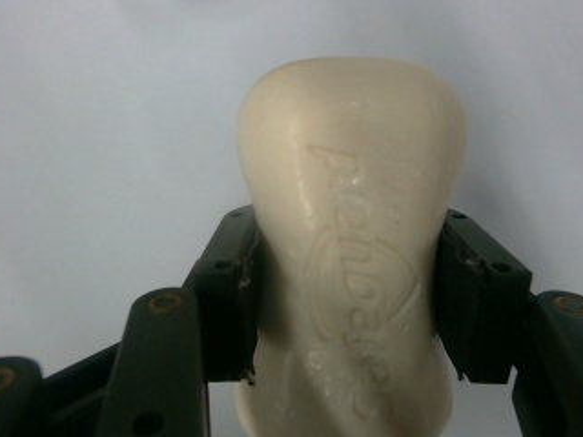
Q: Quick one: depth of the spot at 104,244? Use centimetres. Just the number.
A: 18.8
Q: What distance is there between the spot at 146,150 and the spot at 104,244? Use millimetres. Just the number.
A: 49
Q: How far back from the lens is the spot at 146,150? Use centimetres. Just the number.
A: 18.5
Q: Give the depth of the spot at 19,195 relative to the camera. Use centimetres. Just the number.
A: 18.8
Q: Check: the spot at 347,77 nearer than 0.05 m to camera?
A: no
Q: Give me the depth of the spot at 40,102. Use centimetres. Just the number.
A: 18.6
